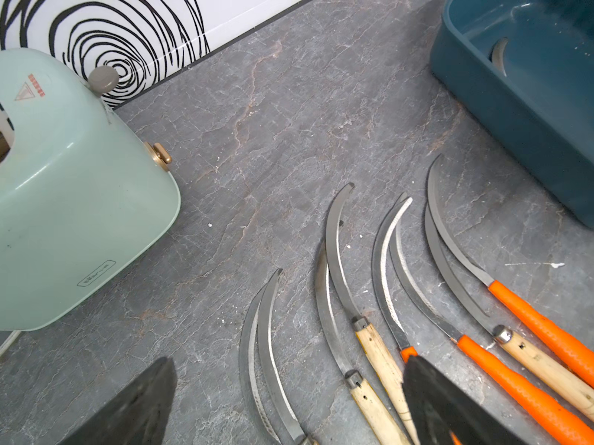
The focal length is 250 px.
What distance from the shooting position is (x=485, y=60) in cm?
29.9

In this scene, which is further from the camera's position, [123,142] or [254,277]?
[254,277]

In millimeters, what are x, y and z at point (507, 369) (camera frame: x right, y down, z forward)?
(215, 142, 262)

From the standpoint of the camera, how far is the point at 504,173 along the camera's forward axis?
0.34 m

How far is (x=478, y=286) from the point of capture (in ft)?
0.97

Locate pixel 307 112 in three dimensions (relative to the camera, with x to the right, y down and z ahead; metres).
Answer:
(0.015, -0.150, 0.367)

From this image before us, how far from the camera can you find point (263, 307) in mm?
285

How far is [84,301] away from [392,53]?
0.54m

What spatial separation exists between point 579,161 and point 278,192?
1.056 ft

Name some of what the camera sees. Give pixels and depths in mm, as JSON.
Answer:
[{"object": "toaster", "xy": [49, 230], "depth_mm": 188}, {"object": "small sickles", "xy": [335, 250], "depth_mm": 302}]

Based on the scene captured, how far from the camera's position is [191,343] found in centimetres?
27.5

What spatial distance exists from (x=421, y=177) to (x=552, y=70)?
0.26 metres

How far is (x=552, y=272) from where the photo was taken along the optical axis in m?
0.30

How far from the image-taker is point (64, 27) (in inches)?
12.11

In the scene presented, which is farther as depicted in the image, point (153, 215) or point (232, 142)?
point (232, 142)

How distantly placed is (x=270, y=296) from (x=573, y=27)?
1.885 feet

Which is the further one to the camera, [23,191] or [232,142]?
[232,142]

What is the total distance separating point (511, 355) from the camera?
275mm
